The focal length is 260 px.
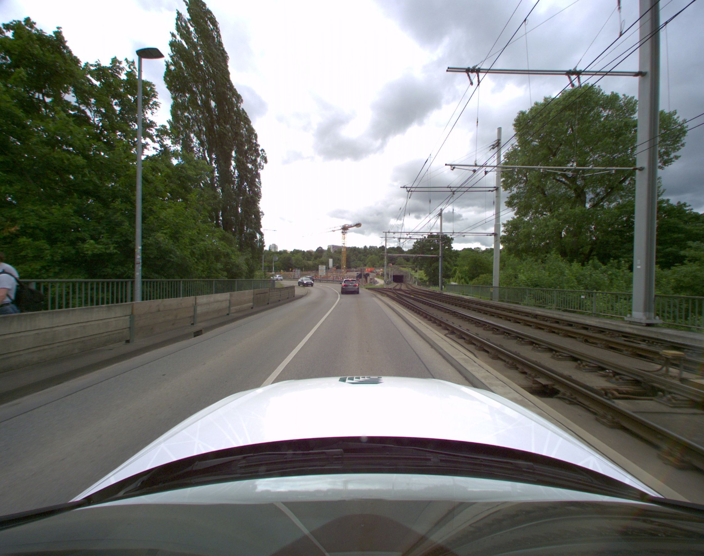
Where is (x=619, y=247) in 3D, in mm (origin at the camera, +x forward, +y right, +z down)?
(29221, 29077, -3153)

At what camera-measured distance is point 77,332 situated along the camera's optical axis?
4.44 m

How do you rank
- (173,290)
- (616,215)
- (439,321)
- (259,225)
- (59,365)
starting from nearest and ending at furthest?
(59,365) → (439,321) → (173,290) → (259,225) → (616,215)

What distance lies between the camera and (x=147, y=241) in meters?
9.00

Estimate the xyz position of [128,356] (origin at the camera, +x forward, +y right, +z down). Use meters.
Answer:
(4.97, -4.31, 1.49)

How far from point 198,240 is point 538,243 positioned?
3403 centimetres

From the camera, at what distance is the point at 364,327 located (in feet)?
26.7

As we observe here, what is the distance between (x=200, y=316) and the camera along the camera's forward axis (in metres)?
7.86

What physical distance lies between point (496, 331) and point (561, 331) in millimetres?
1829

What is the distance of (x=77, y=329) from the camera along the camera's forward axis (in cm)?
442

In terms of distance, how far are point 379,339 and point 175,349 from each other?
458 centimetres

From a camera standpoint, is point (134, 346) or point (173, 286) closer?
point (134, 346)

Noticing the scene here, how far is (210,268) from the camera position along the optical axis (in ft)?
51.5

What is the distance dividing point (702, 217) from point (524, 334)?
43.5 m

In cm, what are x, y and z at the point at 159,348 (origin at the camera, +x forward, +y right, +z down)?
(567, -426, 154)

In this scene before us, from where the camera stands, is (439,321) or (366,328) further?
(439,321)

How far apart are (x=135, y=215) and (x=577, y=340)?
13380 mm

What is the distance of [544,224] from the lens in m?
31.2

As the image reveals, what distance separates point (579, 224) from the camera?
30.1 m

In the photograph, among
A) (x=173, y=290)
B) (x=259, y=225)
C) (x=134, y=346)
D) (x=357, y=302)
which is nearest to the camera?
(x=134, y=346)

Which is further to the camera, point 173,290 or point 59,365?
point 173,290

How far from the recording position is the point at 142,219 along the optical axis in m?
10.3

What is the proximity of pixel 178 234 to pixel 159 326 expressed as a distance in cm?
737
